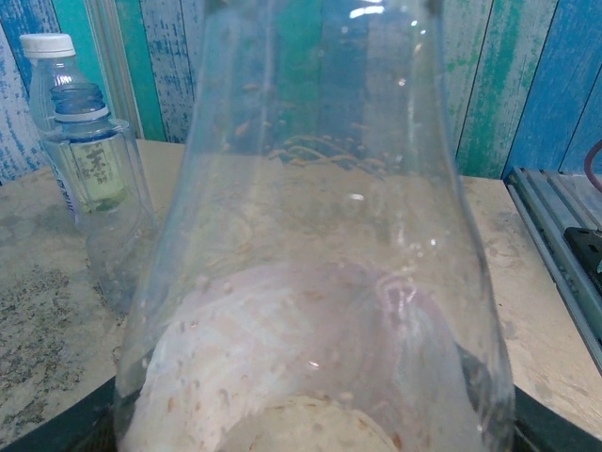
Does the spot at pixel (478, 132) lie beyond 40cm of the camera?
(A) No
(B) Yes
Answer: (B)
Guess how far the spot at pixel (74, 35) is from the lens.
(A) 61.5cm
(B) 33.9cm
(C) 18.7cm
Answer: (A)
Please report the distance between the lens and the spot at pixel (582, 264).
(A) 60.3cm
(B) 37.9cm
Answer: (B)
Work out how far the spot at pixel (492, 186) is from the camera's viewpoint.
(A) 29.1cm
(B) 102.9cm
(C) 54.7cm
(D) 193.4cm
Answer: (C)
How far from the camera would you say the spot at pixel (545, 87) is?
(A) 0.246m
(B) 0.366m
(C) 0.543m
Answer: (C)
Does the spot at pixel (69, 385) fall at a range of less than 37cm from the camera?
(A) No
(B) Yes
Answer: (B)
